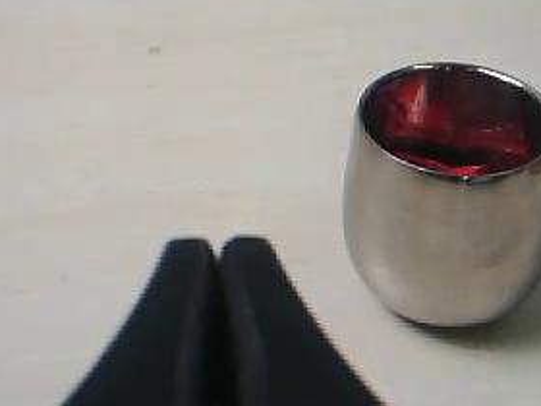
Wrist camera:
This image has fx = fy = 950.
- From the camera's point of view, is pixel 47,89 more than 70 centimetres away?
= no
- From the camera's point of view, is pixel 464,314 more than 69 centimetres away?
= no
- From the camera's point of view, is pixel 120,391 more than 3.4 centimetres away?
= yes
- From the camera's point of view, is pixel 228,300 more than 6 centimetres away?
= yes
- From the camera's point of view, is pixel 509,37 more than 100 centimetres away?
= no
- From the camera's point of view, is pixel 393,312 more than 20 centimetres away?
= yes
